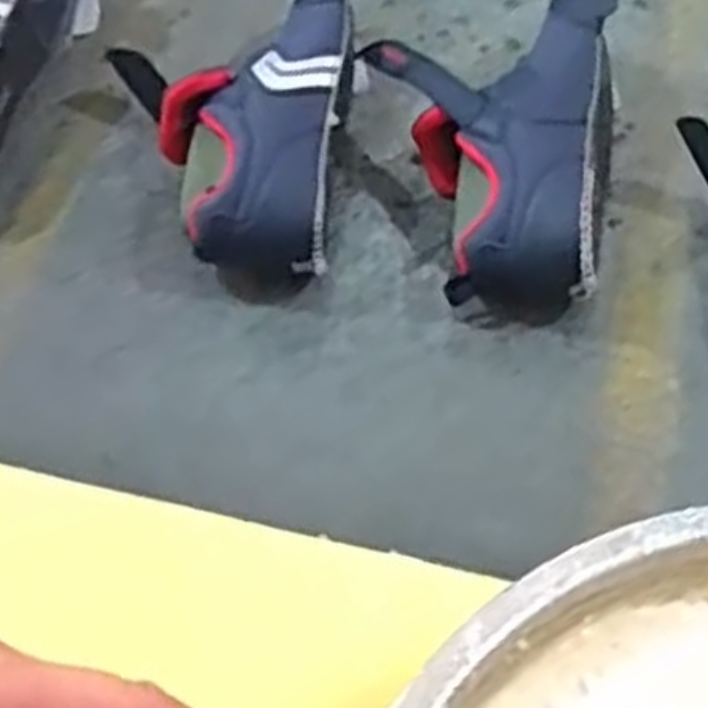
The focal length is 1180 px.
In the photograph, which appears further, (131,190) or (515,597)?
(131,190)

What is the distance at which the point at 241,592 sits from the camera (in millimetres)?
529

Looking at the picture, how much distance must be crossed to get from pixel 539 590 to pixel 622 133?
41.9 centimetres

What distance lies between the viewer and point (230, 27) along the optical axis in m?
0.806

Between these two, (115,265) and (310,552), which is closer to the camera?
(310,552)

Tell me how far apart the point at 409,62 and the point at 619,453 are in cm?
26.5

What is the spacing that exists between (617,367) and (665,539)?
8.84 inches

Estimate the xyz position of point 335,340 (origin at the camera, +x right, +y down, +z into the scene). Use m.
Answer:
(-0.010, -0.007, 0.649)

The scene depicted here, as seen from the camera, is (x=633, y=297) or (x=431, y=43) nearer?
(x=633, y=297)

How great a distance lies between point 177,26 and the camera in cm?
79.9

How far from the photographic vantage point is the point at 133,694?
0.963 feet

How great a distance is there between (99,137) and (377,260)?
7.75 inches

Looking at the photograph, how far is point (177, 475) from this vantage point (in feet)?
2.009

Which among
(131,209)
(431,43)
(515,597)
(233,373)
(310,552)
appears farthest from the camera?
(431,43)

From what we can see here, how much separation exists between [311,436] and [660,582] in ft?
0.765

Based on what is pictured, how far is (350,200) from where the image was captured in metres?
0.711

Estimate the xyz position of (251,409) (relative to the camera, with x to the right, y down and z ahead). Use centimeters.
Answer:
(-5.4, 2.9, 62.5)

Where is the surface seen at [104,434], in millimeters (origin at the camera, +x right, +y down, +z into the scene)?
(-128, 42, 617)

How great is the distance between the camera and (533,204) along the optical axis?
625 mm

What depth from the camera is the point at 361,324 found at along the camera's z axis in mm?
658

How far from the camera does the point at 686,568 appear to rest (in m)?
0.430

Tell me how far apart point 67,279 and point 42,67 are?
15.8cm

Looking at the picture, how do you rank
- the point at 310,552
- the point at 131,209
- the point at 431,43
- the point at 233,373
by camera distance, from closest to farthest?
1. the point at 310,552
2. the point at 233,373
3. the point at 131,209
4. the point at 431,43
